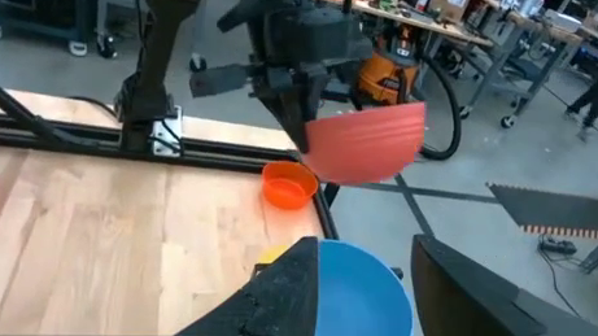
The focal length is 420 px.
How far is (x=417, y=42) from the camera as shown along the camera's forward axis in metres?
3.439

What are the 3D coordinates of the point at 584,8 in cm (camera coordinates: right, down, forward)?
(364.7, -204.0, 517.7)

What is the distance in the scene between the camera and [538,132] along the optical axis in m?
4.101

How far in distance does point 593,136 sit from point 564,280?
3.037 m

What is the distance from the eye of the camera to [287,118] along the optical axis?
41.2 cm

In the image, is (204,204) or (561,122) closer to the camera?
(204,204)

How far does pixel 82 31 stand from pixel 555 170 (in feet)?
12.298

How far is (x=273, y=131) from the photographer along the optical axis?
105.2cm

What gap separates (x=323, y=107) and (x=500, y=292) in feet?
10.269

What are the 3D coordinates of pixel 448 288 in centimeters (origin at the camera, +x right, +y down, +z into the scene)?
(2.9, 2.3, 7.8)

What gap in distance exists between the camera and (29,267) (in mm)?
593

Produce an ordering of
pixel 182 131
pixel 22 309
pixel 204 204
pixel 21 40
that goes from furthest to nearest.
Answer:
pixel 21 40
pixel 182 131
pixel 204 204
pixel 22 309

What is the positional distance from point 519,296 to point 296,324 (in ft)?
0.125

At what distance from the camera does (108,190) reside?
75.1 centimetres

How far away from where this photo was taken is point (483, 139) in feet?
11.692

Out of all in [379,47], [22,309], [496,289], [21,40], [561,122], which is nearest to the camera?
[496,289]

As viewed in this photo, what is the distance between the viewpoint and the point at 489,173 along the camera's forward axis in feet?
10.184

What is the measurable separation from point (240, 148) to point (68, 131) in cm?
33.1

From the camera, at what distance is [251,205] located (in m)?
0.830

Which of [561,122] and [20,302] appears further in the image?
[561,122]

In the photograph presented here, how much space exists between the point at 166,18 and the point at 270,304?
63.1 cm

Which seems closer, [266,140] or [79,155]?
[79,155]

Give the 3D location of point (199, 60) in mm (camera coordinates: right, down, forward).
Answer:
(-698, -755, 3017)
